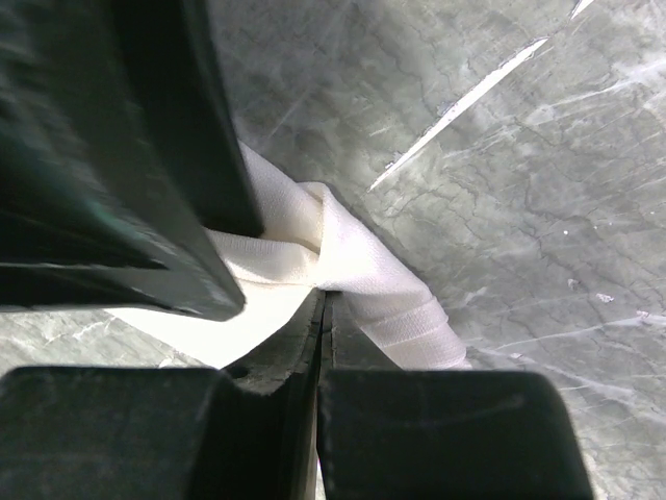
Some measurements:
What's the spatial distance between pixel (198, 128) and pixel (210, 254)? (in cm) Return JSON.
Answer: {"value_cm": 3.3}
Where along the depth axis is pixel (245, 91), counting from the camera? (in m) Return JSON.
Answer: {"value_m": 0.133}
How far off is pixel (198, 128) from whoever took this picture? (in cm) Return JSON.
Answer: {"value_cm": 10.4}
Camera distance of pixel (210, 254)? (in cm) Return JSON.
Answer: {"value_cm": 9.7}
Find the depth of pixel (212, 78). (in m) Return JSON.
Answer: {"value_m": 0.097}
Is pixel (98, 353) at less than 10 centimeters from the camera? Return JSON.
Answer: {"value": false}
